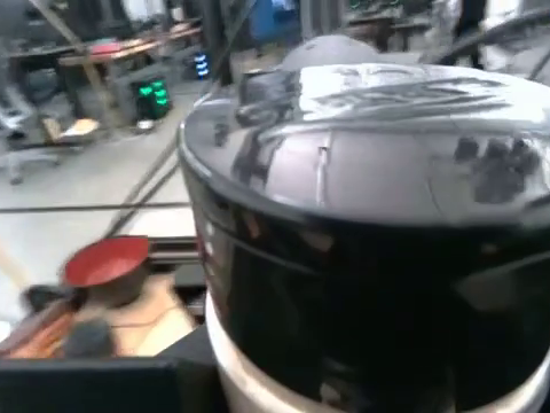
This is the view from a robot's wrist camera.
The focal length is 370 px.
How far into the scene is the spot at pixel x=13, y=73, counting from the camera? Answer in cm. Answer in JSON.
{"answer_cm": 349}
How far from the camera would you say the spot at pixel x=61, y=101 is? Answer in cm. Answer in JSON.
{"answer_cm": 395}
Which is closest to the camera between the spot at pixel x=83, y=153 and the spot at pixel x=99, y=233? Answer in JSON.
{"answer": "spot at pixel x=99, y=233"}
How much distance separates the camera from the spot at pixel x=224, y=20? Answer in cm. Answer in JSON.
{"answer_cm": 86}
